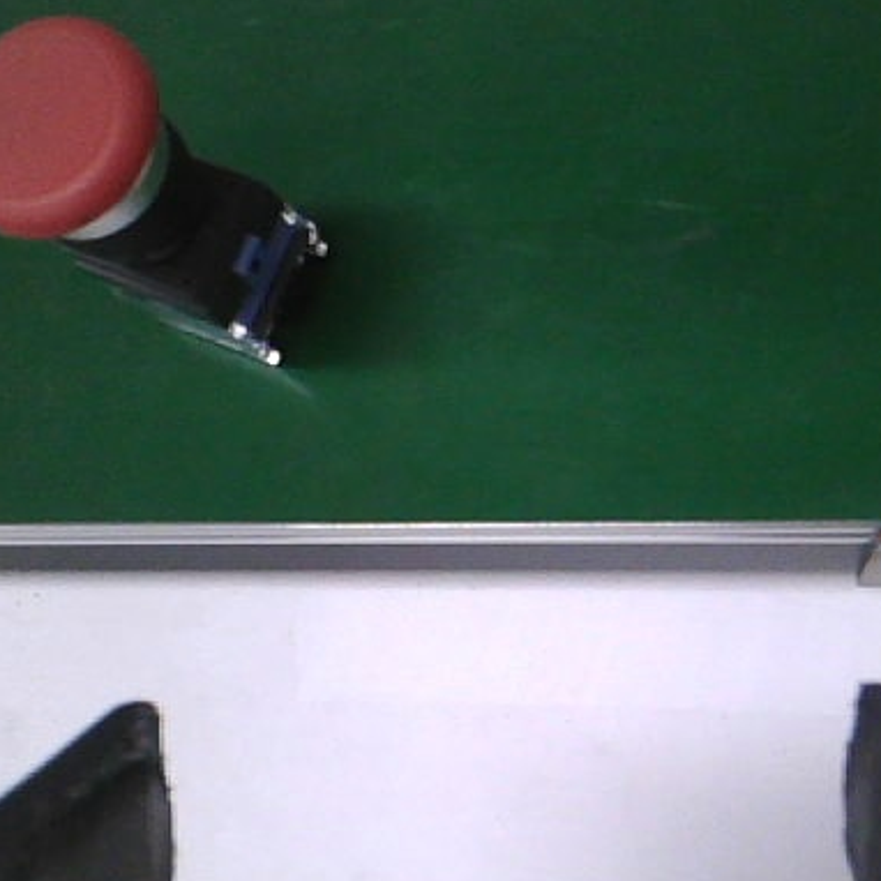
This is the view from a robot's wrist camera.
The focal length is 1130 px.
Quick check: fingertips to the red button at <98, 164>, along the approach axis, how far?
8.0 cm
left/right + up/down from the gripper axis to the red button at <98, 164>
6.5 cm to the left and 5.4 cm up
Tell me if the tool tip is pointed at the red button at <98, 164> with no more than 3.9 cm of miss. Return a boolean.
false
